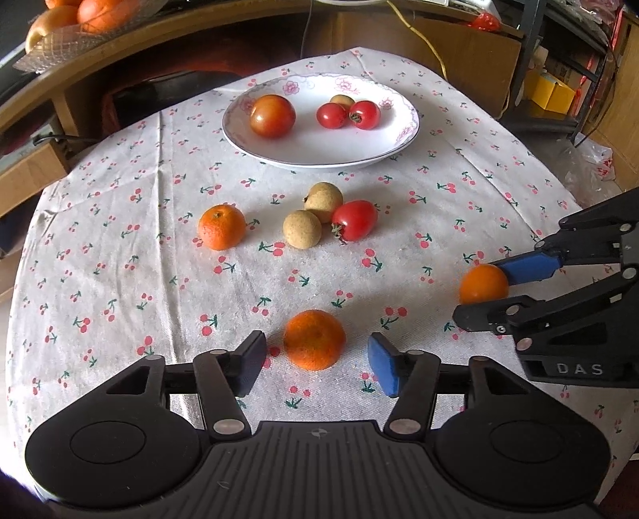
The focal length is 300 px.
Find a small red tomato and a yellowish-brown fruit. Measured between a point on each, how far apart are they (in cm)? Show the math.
Small red tomato: at (354, 220), depth ≈ 19.1 cm
Yellowish-brown fruit: at (324, 197), depth ≈ 19.9 cm
Offset across the image ≈ 2.5 cm
Depth offset = 19.9 - 19.1 = 0.8 cm
Distance = sqrt(offset across the image^2 + depth offset^2) = sqrt(2.5^2 + 0.8^2) = 2.6 cm
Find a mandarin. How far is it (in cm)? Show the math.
Position in the image: (314, 335)
Edges: (285, 350), (343, 330)
Apparent size = sqrt((343 - 285)^2 + (350 - 330)^2) = 61 px
True size ≈ 3.1 cm
Distance = focal length * true size / apparent size = 300 * 3.1 / 61 = 15.2 cm
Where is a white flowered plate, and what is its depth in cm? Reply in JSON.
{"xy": [311, 146], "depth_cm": 25.7}
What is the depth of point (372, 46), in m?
0.361
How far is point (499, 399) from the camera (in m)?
0.064
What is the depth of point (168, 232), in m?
0.213
